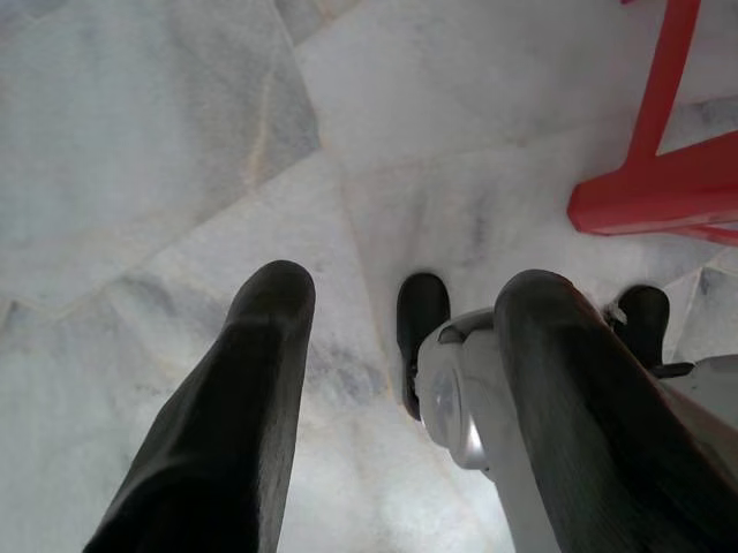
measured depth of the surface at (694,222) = 437 mm
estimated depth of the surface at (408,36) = 599 mm
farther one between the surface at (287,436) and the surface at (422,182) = the surface at (422,182)
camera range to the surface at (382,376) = 642 mm
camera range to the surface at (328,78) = 604 mm
